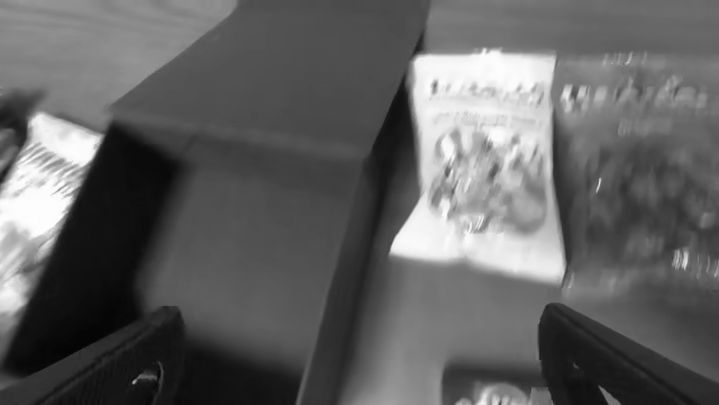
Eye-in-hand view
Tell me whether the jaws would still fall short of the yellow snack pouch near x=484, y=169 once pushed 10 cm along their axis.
Yes

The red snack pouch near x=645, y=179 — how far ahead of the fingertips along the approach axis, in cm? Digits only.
14.3

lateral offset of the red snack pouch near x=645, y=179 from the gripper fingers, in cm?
18.2 to the right

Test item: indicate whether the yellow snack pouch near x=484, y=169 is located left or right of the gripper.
right

